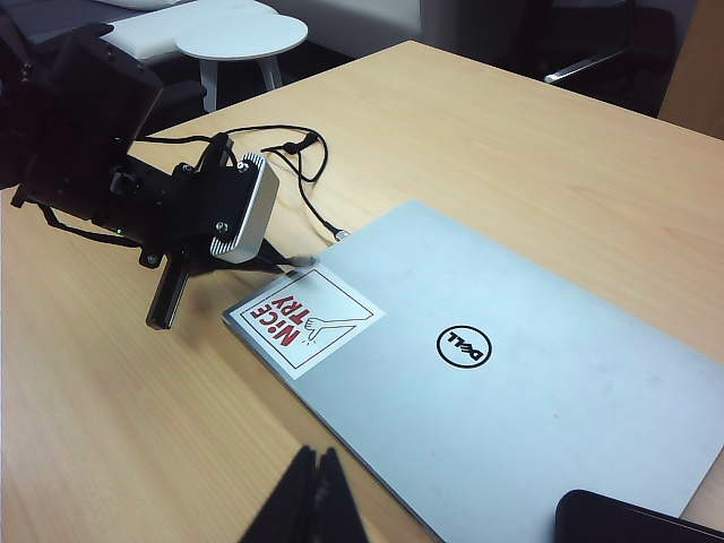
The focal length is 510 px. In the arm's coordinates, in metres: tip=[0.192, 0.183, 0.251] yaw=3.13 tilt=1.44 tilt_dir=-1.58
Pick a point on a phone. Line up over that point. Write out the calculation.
Phone: at (634, 519)
Where the gripper would land: below the image
Error right in the image ≈ 0.150 m
Error up in the image ≈ 0.083 m
Image right, in the arm's axes = (cos(yaw), sin(yaw)) = (cos(3.13), sin(3.13)) = (-1.000, 0.012)
Image up, in the arm's axes = (-sin(yaw), cos(yaw)) = (-0.012, -1.000)
Move = error right × image right + error up × image up = 0.150 × (-1.000, 0.012) + 0.083 × (-0.012, -1.000) = (-0.151, -0.081) m
New position = tip + move = (0.192, 0.183) + (-0.151, -0.081) = (0.041, 0.102) m
Distance to move = √((-0.151)² + (-0.081)²) = 0.171 m
Lined up before moving (within 0.02 m)? 0.171 ≥ 0.02, so no
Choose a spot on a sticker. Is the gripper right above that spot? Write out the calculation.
Sticker: at (303, 320)
Where the gripper would land: below the image
Error right in the image ≈ -0.046 m
Error up in the image ≈ 0.238 m
Image right, in the arm's axes = (cos(yaw), sin(yaw)) = (cos(3.13), sin(3.13)) = (-1.000, 0.012)
Image up, in the arm's axes = (-sin(yaw), cos(yaw)) = (-0.012, -1.000)
Move = error right × image right + error up × image up = -0.046 × (-1.000, 0.012) + 0.238 × (-0.012, -1.000) = (0.043, -0.239) m
New position = tip + move = (0.192, 0.183) + (0.043, -0.239) = (0.235, -0.056) m
Distance to move = √(0.043² + (-0.239)²) = 0.243 m
Lined up (within 0.02 m)? 0.243 ≥ 0.02, so no
